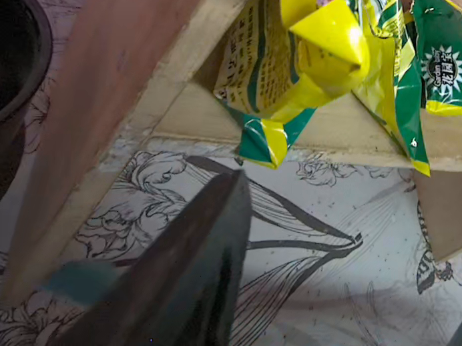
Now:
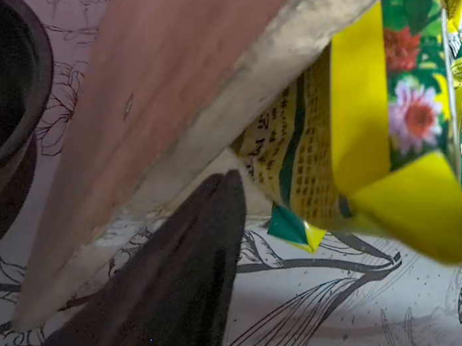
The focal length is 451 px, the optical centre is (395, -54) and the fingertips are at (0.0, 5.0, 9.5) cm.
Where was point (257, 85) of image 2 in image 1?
out of view
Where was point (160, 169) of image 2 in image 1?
[158, 77]
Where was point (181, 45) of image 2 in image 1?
out of view
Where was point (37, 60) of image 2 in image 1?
[37, 34]
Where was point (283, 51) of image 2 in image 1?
out of view
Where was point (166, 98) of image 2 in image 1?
[162, 28]
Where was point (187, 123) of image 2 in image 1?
[181, 28]
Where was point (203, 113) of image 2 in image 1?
[194, 17]
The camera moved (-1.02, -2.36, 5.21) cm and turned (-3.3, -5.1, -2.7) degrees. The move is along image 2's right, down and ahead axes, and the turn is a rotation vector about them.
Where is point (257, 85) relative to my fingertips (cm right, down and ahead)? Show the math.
Same point in image 1: out of view, so can't triangulate
Depth ≈ 9.0 cm
Right of the camera ≈ -2.8 cm
Down from the camera ≈ 2.6 cm
Offset = (right, down, depth) - fingertips = (-2.8, 2.6, 9.0) - (0.0, 5.0, 9.5) = (-2.8, -2.4, -0.5) cm
Would the fingertips close on that exact spot? no
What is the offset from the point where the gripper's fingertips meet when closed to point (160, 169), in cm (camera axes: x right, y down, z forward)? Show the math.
Same point in image 1: (158, 77)
Lens distortion: small
Without the rotation = (158, 77) rotated by (3.3, 5.1, 2.7) degrees = (205, 35)
Disparity in y = 35 - 169 = -134 px
Pixels from centre = 35 - (-54) = 89 px
Depth = (focal length · move down - pixels from centre · move ahead) / disparity = (451 · (-2.36) - 89 · 5.21) / (-134) = (-1064.36 - 463.69) / (-134) = -1528.05 / (-134) = 11.4 cm
Right of the camera ≈ -6.0 cm
Down from the camera ≈ 5.2 cm
Offset = (right, down, depth) - fingertips = (-6.0, 5.2, 11.4) - (0.0, 5.0, 9.5) = (-6.0, 0.2, 1.9) cm
Would the fingertips close on that exact spot? no
